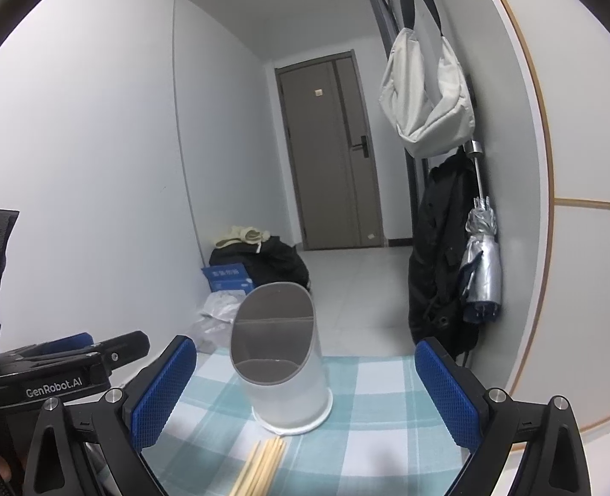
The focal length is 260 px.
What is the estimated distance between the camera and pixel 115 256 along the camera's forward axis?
3.024 feet

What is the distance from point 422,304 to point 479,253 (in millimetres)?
179

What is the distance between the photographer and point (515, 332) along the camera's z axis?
0.312m

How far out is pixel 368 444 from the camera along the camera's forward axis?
24.8 centimetres

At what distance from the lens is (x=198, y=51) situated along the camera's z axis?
1.365 metres

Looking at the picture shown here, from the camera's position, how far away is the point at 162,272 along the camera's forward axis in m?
1.174

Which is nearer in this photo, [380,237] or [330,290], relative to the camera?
[330,290]

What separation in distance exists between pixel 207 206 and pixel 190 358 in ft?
5.174

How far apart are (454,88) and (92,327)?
4.392 ft

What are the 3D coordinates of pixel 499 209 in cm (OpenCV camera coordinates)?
(35.1, -7.5, 38.1)

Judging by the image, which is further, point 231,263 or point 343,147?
point 343,147

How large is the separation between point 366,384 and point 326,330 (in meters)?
0.948

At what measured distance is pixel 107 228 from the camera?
88.5 centimetres

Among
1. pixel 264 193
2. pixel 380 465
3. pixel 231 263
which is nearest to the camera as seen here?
pixel 380 465

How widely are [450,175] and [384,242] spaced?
2166 mm

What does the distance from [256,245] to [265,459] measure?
4.152ft

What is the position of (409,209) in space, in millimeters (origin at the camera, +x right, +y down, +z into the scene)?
(991, -379, 2367)

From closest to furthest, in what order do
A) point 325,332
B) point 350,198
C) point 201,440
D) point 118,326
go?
1. point 201,440
2. point 118,326
3. point 325,332
4. point 350,198

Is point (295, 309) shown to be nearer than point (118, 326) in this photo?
Yes

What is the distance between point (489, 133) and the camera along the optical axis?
1.179ft

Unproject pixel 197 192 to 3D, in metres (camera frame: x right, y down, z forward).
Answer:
(-0.636, -0.333, 1.459)

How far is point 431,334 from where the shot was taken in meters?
0.487

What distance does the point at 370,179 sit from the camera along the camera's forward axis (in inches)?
95.37
